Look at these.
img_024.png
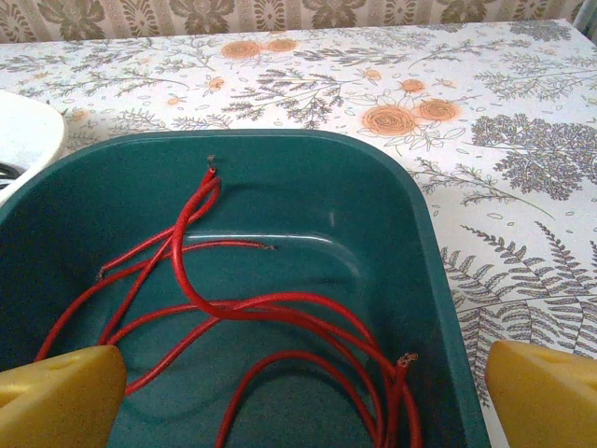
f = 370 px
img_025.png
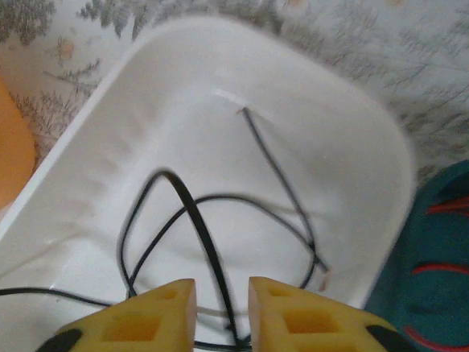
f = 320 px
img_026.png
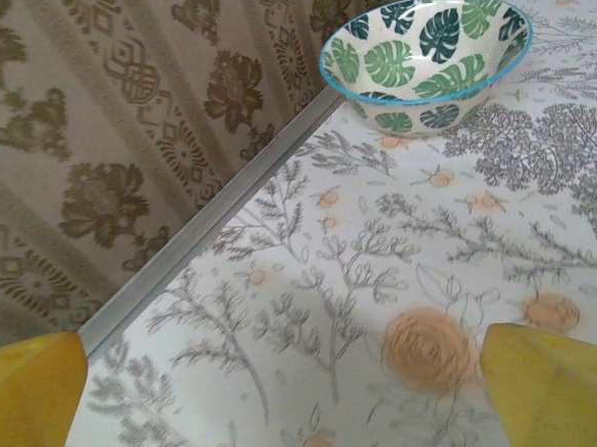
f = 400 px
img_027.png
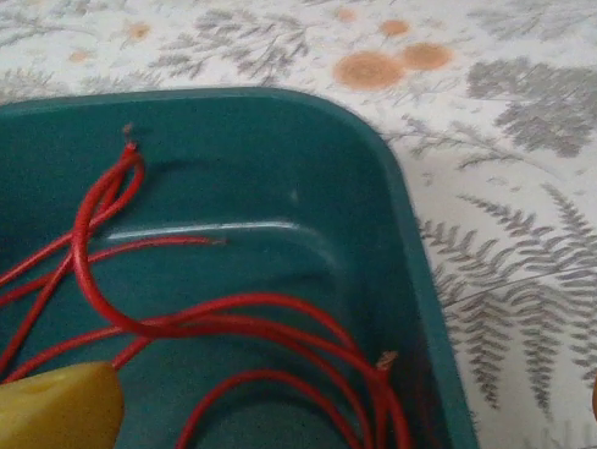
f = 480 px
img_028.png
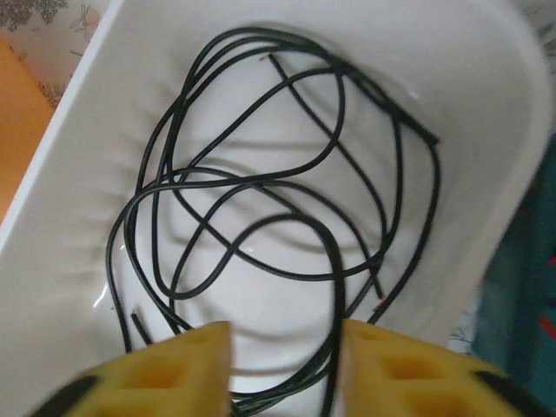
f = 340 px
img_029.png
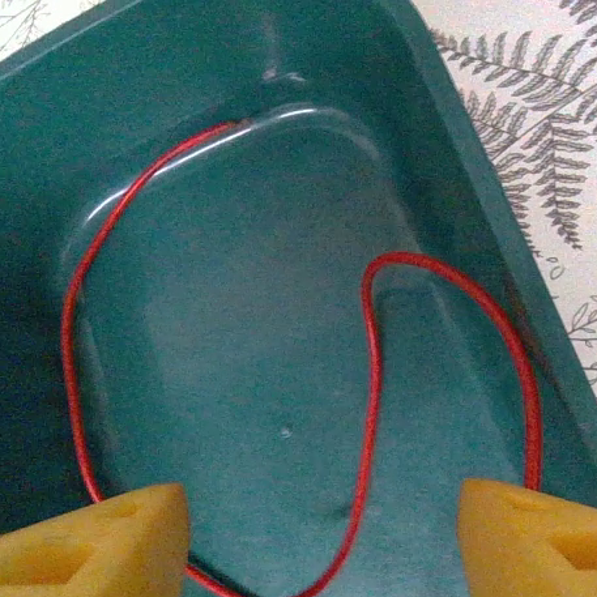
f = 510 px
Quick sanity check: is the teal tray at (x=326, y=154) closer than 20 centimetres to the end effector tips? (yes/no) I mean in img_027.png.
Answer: yes
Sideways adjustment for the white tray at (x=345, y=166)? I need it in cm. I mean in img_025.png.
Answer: right 7.9 centimetres
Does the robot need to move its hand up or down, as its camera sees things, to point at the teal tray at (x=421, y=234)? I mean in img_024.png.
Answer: up
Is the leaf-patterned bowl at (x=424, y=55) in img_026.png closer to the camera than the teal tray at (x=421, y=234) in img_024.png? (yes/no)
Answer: no
